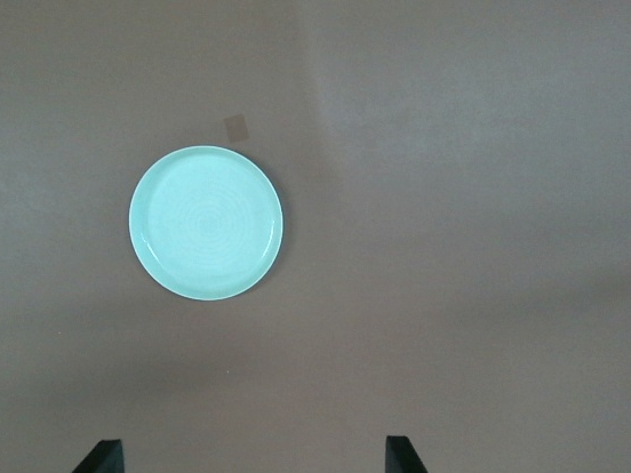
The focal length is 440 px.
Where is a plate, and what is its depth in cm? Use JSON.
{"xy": [206, 219], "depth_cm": 54.4}
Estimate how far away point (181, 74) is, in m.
0.517
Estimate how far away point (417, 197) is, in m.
0.540
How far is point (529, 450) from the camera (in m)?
0.596
